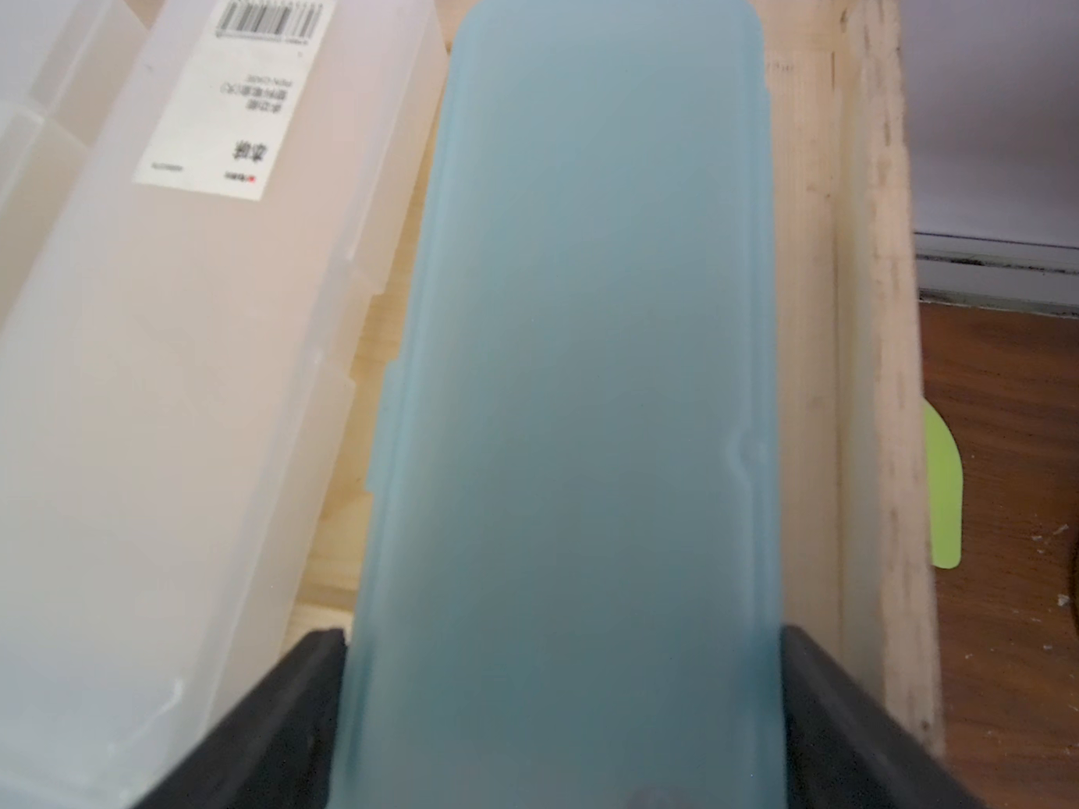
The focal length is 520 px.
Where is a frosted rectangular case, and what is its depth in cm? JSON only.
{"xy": [72, 621], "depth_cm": 9.8}
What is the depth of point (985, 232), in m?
0.315
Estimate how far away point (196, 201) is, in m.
0.124
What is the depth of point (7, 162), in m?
0.134
